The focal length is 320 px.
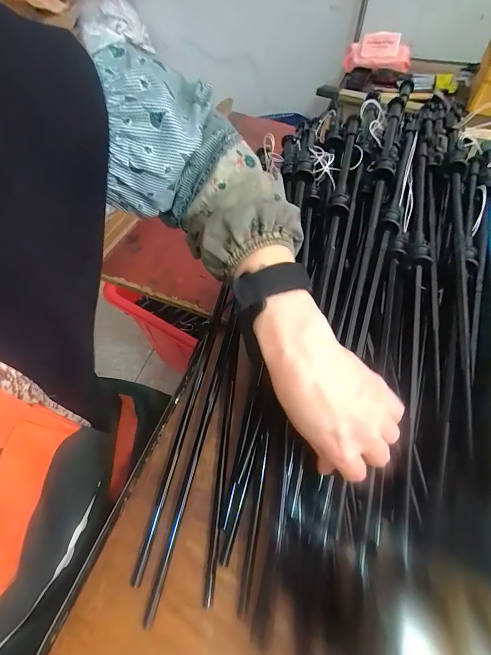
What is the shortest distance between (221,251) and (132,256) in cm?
24.1

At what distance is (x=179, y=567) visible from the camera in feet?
0.929

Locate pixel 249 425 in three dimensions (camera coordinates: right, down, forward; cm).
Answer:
(0.4, 10.0, 32.6)

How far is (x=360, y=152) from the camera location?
42.6cm

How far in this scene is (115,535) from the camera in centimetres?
29.8

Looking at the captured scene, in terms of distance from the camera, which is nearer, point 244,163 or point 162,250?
point 244,163

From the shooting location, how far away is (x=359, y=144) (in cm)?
44.3

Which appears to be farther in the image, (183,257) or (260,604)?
(183,257)

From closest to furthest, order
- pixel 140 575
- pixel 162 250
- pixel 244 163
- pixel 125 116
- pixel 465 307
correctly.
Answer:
1. pixel 125 116
2. pixel 244 163
3. pixel 140 575
4. pixel 465 307
5. pixel 162 250

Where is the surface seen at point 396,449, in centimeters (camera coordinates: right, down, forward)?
(15.5, 12.5, 32.7)

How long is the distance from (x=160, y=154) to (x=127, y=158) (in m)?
0.021

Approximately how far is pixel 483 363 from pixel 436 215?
19.0 centimetres

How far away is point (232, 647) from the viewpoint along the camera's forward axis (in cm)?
25.3

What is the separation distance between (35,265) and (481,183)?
0.533m

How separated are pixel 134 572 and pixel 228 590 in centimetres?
8.4

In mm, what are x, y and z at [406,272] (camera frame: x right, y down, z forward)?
(190, -65, 376)

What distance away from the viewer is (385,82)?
86.2cm

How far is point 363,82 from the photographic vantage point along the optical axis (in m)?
0.868

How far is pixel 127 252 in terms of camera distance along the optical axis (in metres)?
0.436

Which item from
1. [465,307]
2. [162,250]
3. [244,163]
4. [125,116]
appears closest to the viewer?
[125,116]

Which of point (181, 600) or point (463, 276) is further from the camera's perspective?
point (463, 276)

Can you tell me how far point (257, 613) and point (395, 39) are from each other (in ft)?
4.040

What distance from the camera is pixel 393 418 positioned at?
0.242 metres
